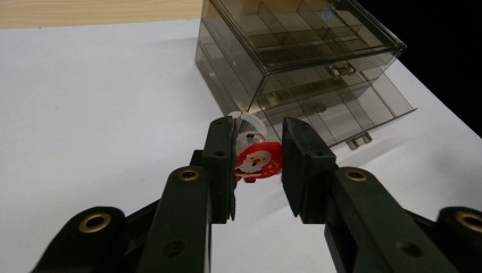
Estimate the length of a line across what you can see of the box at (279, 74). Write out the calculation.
True size: about 25.6 cm
Endpoints: (202, 74), (384, 74)
Apparent size = 384 - 202 = 182 px
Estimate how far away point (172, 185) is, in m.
0.07
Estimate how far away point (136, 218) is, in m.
0.07
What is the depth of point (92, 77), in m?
0.29
